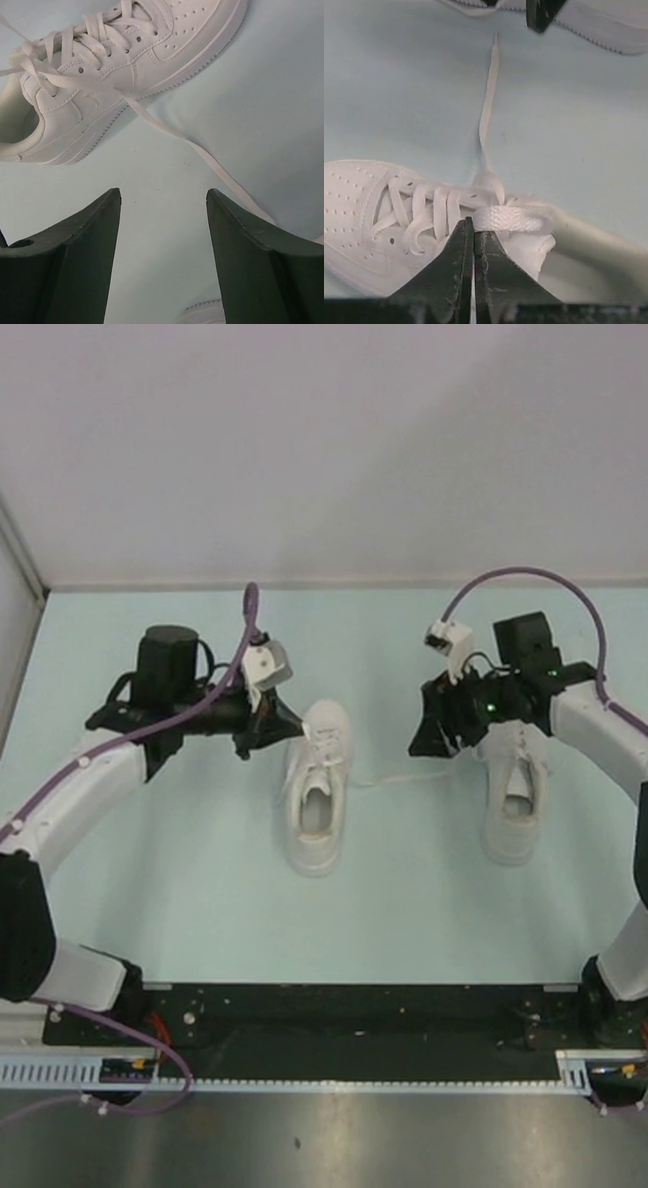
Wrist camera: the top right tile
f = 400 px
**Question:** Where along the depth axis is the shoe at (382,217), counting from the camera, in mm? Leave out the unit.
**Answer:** 266

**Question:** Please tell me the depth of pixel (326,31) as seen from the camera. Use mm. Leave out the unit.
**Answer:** 407

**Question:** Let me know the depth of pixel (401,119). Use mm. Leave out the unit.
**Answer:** 371

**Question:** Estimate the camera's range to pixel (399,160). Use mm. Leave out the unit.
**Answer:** 356

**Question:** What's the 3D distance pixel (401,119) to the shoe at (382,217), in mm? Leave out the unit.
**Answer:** 130

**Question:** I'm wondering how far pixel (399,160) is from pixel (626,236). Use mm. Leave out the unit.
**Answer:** 206

